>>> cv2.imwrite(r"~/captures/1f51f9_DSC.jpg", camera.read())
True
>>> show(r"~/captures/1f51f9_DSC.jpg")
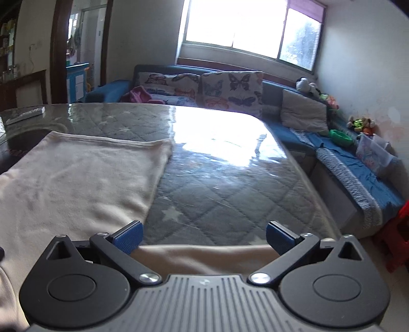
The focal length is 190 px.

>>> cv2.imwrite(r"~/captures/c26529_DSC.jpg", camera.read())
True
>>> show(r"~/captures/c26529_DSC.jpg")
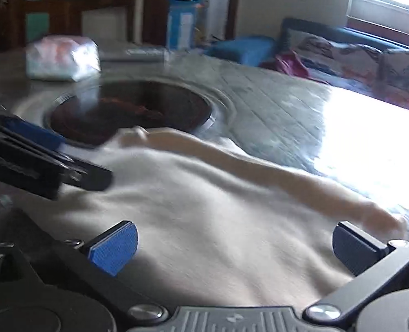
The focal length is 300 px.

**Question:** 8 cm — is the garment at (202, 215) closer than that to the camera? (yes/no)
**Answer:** no

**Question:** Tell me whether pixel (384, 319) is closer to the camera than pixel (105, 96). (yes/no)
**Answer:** yes

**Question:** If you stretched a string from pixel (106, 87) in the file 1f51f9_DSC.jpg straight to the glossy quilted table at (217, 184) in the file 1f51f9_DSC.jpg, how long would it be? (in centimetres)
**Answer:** I'd say 149.8 cm.

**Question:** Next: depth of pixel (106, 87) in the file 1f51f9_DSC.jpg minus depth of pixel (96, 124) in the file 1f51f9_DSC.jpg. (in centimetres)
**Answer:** 89.5 cm more distance.

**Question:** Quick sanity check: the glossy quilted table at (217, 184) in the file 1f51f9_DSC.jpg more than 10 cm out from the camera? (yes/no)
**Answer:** yes

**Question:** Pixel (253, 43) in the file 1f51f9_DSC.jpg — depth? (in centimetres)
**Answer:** Estimated at 215.7 cm.

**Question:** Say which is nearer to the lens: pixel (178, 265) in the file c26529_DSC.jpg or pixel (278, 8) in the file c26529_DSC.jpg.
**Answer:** It's pixel (178, 265) in the file c26529_DSC.jpg.

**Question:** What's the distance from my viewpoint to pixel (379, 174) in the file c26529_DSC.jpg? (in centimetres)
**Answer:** It's 29.5 cm away.

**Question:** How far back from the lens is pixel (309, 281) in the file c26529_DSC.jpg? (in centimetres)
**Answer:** Estimated at 15.5 cm.

